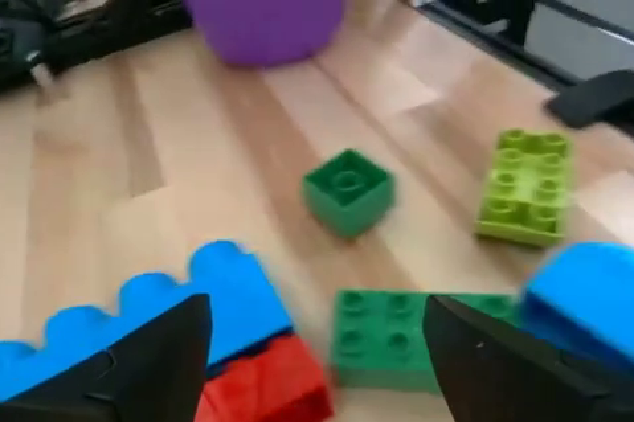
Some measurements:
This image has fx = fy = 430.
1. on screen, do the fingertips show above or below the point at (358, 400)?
The fingertips appear above the point at (358, 400) in the image.
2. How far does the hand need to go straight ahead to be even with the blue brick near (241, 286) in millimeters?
The blue brick near (241, 286) is 46 mm ahead.
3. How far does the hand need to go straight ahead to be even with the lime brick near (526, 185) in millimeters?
The lime brick near (526, 185) is 84 mm ahead.
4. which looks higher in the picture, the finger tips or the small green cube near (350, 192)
In the picture, the small green cube near (350, 192) appears higher than the finger tips.
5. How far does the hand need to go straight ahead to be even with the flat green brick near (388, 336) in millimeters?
The flat green brick near (388, 336) is 33 mm ahead.
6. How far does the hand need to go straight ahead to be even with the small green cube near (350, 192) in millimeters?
The small green cube near (350, 192) is 98 mm ahead.
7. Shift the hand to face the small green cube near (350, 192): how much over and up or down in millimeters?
20 mm right and 9 mm up to line up with the small green cube near (350, 192).
